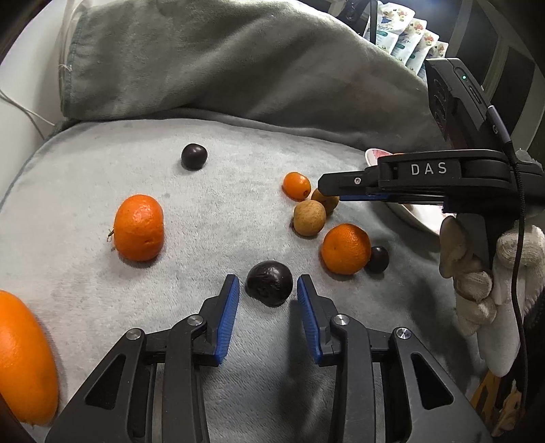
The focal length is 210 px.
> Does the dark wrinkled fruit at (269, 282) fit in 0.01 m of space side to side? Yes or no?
no
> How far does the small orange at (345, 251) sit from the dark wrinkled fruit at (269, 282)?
0.057 m
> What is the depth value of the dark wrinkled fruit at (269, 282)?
0.113 m
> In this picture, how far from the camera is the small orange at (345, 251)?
0.134 m
